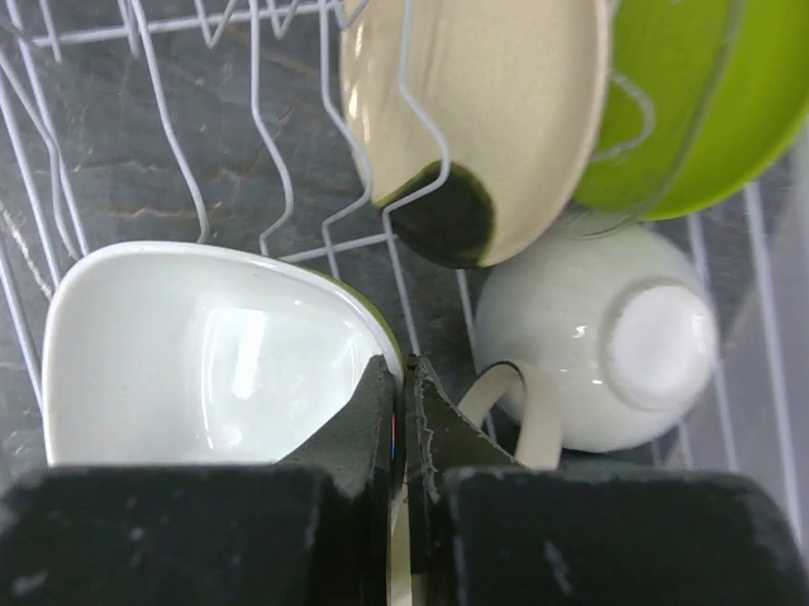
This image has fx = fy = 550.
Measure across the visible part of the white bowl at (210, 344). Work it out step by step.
Real span ≈ 9.7 cm
Opposite edges: (44, 352), (398, 352)
Span in the image = 398 − 44 = 354 px
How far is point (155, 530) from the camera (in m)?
0.03
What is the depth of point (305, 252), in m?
0.28
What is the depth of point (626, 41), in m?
0.21
